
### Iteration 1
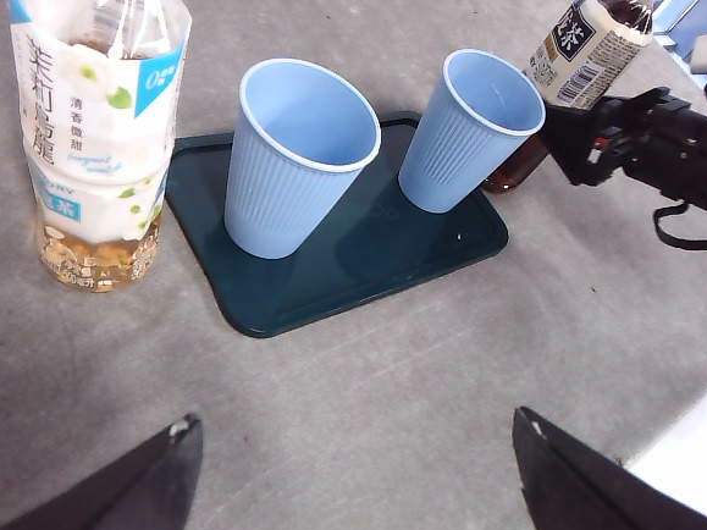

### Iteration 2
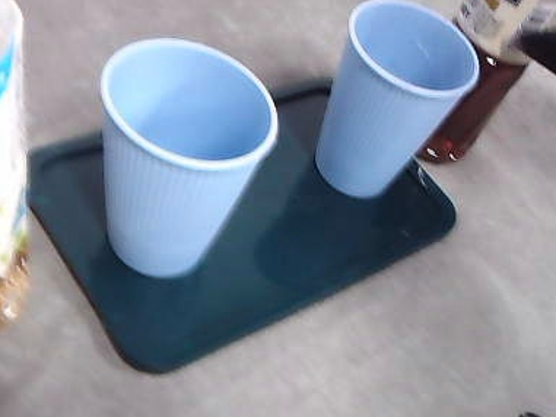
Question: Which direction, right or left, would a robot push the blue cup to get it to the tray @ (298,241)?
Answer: Left

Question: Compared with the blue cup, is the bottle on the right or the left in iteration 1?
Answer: Right

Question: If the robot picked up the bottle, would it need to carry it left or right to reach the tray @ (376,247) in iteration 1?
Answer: Left

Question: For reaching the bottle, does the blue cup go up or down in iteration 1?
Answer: Up

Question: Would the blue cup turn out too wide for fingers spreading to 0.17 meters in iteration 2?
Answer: No

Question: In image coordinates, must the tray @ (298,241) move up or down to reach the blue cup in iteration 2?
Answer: Up

